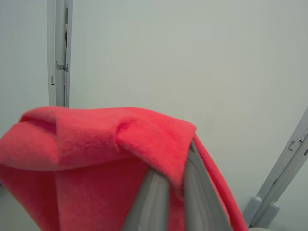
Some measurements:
Looking at this photo, would you say point <269, 51> is nearer to the camera than point <74, 100>? -> Yes
Is point <28, 60> more remote from the camera than point <86, 60>? -> No
How far off is point <21, 223> from whoever took this picture? Use cm. Use a full sentence. -> The estimated depth of point <21, 223> from the camera is 55.7 cm.
How much distance separates the camera from point <7, 124>? Use cm. Use a full sentence. -> The distance between the lens and point <7, 124> is 57.0 cm.
How much distance separates the camera from point <187, 106>? Use cm. Use a full sentence. -> Along the camera's viewing axis, point <187, 106> is 57.8 cm out.
Using depth, how far is point <187, 106> from point <74, 100>? Use cm. Use a full sentence. -> From point <187, 106> to point <74, 100> it is 54.6 cm.
What is the distance between point <7, 124> and point <21, 223>, measured point to point? Use cm. Use a full sentence. -> The 3D distance between point <7, 124> and point <21, 223> comes to 34.5 cm.
